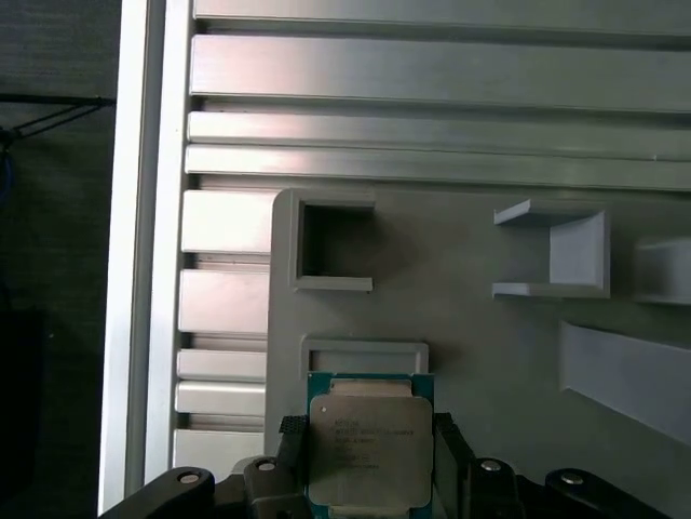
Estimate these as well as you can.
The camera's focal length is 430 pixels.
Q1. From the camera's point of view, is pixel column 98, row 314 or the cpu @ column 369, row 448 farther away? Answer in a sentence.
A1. Of the cpu @ column 369, row 448 and pixel column 98, row 314, the one with the larger depth is pixel column 98, row 314.

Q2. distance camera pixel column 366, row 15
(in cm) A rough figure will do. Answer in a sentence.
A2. The distance between the camera and pixel column 366, row 15 comes out to 22 centimetres.

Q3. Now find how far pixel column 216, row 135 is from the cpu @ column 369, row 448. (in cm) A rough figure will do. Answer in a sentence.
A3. distance from the cpu @ column 369, row 448 to pixel column 216, row 135 is roughly 16 centimetres

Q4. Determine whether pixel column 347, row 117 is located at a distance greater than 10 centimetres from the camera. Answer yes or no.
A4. Yes.

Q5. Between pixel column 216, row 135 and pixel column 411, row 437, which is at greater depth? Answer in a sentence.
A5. Between pixel column 411, row 437 and pixel column 216, row 135, the one that lies farther from the camera is pixel column 216, row 135.

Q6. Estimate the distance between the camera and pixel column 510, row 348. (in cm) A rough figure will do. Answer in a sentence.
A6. The depth of pixel column 510, row 348 is 21 centimetres.

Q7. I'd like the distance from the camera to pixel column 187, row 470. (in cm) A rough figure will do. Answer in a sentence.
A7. Pixel column 187, row 470 appears at a camera distance of 11 centimetres.

